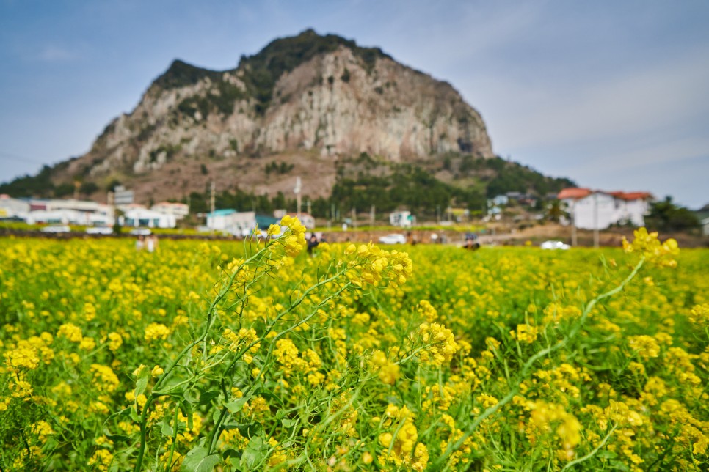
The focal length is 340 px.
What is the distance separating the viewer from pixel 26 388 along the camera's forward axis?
1.43m

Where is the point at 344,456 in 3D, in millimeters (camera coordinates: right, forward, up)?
(-27, 945, -607)

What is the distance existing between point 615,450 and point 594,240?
1357 inches

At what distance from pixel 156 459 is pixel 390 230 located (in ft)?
138

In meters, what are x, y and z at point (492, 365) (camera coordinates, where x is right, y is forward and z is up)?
(0.90, 2.27, -0.85)

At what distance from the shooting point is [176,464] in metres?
1.33

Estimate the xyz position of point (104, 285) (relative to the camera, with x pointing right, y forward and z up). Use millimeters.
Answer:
(-3513, 4848, -696)

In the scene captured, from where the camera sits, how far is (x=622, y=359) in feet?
7.13

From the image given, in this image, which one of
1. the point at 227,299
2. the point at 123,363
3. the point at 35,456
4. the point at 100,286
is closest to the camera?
the point at 227,299

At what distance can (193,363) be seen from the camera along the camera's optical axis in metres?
1.32

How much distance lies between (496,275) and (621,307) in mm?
1969

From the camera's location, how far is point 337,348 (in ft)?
6.88

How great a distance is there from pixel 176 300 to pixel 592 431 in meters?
3.44

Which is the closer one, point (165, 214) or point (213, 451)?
point (213, 451)

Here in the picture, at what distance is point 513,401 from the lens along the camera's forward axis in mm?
1718

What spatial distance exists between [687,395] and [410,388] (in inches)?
54.4

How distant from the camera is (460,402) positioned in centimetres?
166

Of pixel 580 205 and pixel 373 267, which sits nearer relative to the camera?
pixel 373 267

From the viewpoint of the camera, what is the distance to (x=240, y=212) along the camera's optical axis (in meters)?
78.2

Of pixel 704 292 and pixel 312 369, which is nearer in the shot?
pixel 312 369

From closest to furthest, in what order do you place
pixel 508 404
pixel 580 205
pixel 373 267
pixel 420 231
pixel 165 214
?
pixel 373 267 < pixel 508 404 < pixel 420 231 < pixel 580 205 < pixel 165 214

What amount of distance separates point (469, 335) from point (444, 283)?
59.8 inches

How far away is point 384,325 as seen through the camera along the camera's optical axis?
2734 mm
